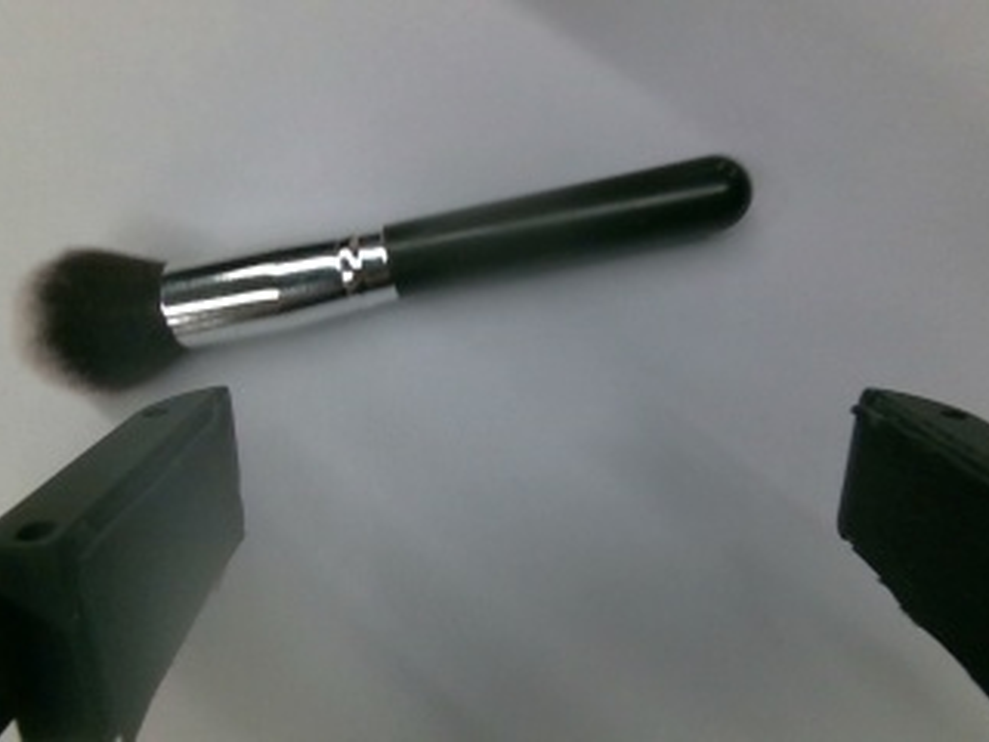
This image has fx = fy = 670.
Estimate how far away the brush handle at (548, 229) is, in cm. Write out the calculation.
True span ≈ 7.7 cm
Endpoints: (392, 263), (748, 187)
Span in pixels = √((748 - 392)² + (263 - 187)²) = 364 px
Depth = focal length · true span / span in pixels = 670 · 7.7 / 364 = 14.2 cm
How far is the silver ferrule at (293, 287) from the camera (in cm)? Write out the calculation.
True span ≈ 4.9 cm
Endpoints: (162, 311), (387, 270)
Span in pixels = √((387 - 162)² + (311 - 270)²) = 229 px
Depth = focal length · true span / span in pixels = 670 · 4.9 / 229 = 14.3 cm
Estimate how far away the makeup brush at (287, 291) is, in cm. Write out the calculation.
True span ≈ 14.8 cm
Endpoints: (38, 328), (723, 227)
Span in pixels = √((723 - 38)² + (328 - 227)²) = 692 px
Depth = focal length · true span / span in pixels = 670 · 14.8 / 692 = 14.3 cm
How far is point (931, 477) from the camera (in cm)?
7.4
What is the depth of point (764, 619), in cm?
14.7
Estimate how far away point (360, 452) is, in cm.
16.0
